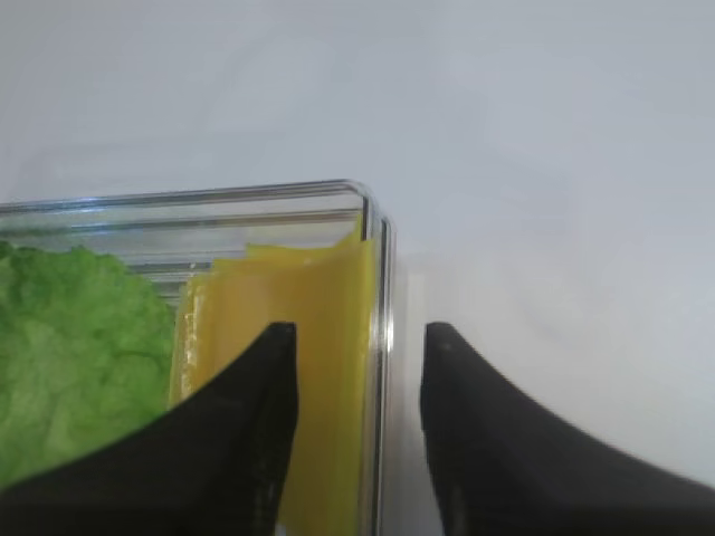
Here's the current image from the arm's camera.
Query: Any idea how far the spot at (492, 412) is from the spot at (429, 170) (centimetres)? Roughly is fine.
Result: 17
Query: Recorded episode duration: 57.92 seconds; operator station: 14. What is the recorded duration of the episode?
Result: 57.92 seconds
Query: Find the distance between the cheese at (317, 335) and the spot at (516, 67). Report lengths in centimetres. Roughly is fine.
Result: 15
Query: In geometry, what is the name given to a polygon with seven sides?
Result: A heptagon
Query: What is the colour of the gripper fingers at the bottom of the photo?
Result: The gripper fingers are black.
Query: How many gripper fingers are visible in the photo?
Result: Two gripper fingers are visible.
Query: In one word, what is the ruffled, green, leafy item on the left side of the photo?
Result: Lettuce
Query: What's the straight distance from the spot at (40, 131) over to the spot at (690, 227) (centimetres)? Roughly is fine.
Result: 33
